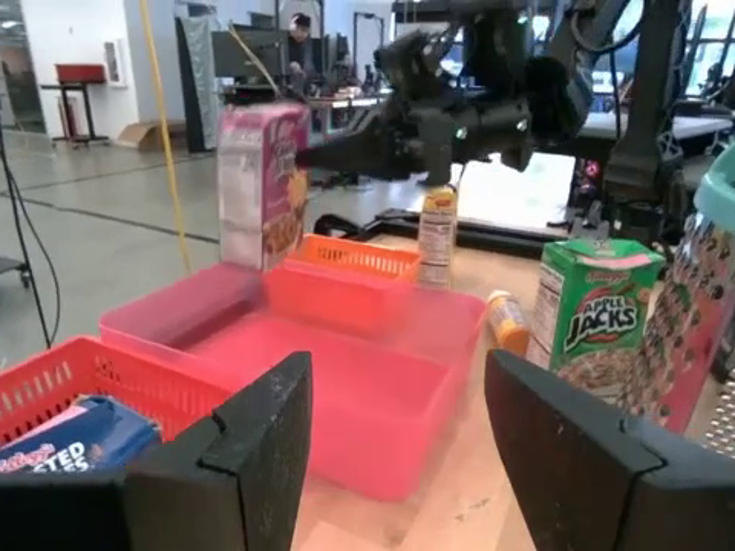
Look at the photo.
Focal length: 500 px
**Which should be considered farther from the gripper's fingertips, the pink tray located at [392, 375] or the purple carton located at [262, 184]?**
The pink tray

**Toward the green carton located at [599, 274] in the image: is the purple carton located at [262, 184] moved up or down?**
Down

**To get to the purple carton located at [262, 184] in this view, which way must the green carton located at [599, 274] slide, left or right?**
Left

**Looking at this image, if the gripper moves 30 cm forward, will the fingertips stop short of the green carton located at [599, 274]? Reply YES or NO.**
NO

